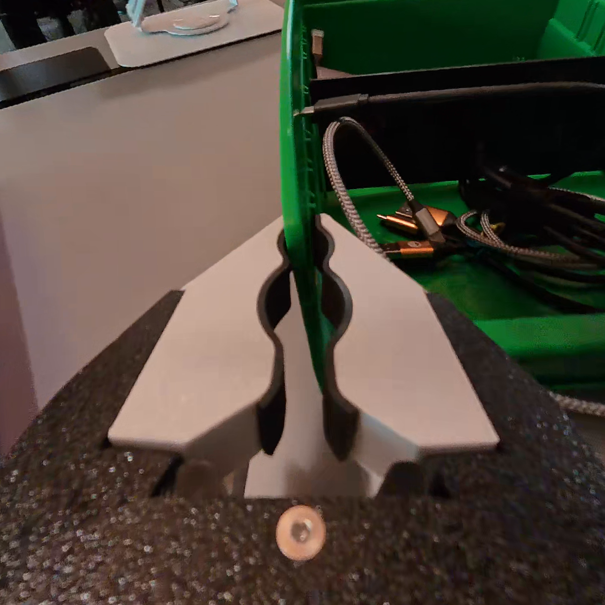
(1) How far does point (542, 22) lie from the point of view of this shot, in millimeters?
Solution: 287
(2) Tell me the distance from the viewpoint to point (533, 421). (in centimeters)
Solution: 7.0
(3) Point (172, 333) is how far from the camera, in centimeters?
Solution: 8.6
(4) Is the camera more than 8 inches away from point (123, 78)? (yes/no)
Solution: yes
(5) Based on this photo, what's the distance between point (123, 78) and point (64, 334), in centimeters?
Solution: 33.2
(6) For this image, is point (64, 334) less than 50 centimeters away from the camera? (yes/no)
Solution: yes
